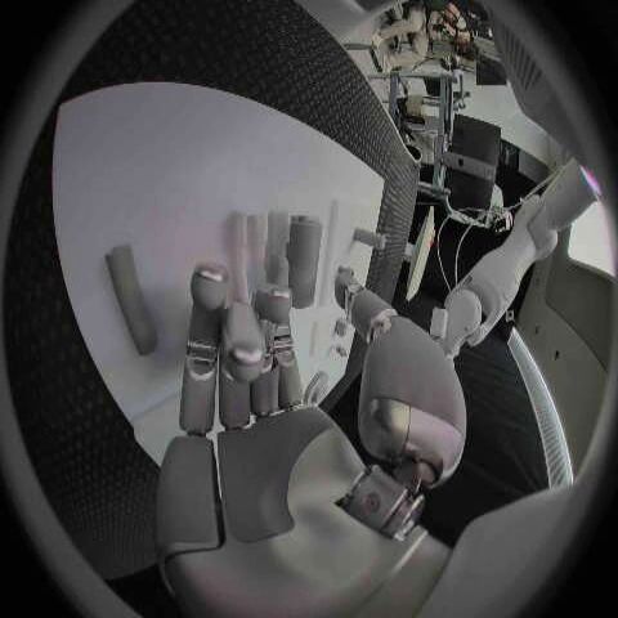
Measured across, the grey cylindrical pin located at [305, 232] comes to 2.3 cm.
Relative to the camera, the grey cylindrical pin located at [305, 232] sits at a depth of 12.3 cm.
